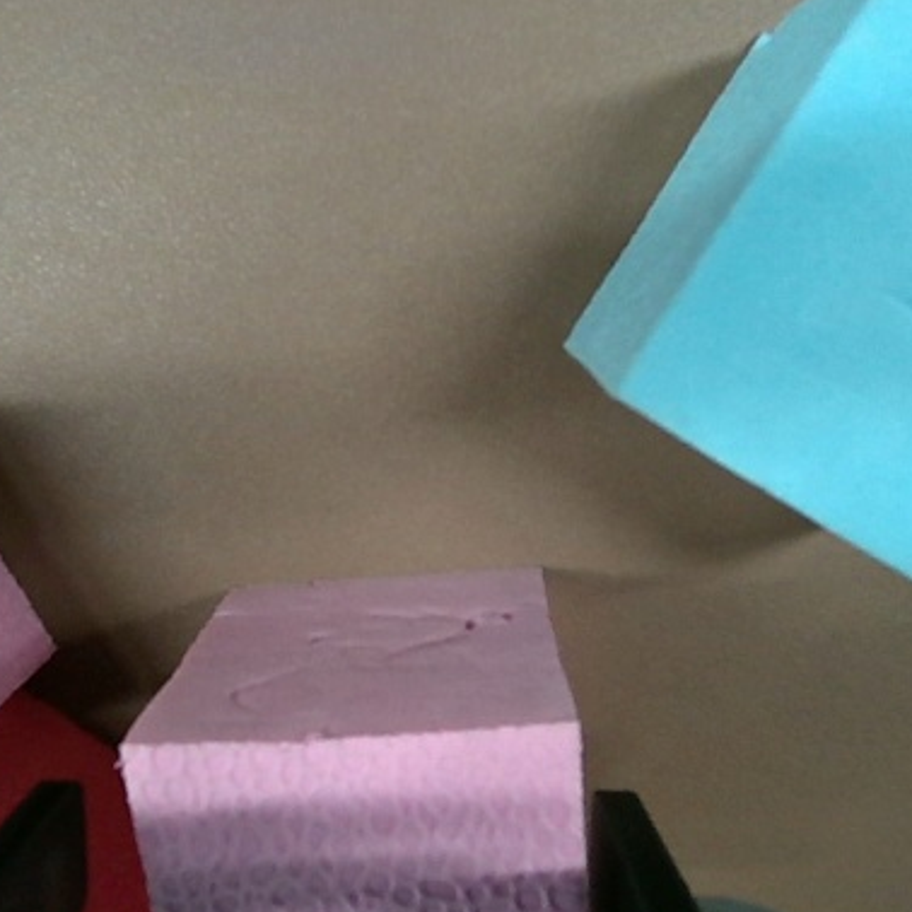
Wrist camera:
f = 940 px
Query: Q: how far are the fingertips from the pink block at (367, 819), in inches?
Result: The gap is 1.9 inches.
